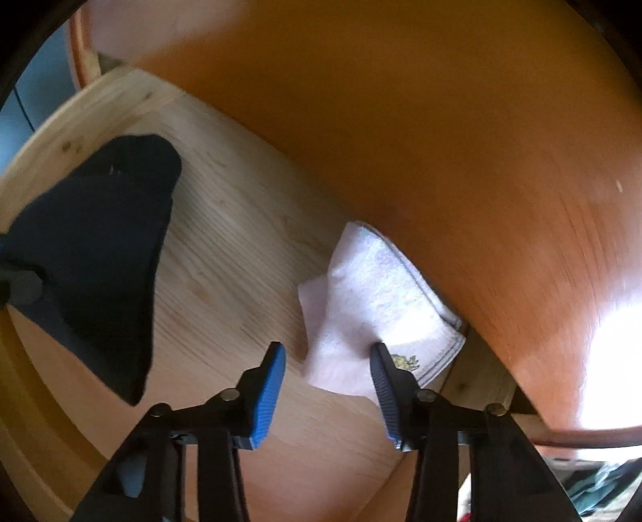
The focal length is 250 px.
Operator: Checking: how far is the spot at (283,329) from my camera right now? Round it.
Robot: About 0.15 m.
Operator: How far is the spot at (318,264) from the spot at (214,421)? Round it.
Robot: About 0.12 m.
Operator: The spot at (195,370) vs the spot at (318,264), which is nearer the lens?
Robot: The spot at (195,370).
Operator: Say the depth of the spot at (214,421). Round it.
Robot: About 0.06 m.
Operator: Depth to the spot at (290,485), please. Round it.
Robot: About 0.12 m.
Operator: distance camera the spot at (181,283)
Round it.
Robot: About 0.13 m.
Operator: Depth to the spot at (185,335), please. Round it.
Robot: About 0.12 m.
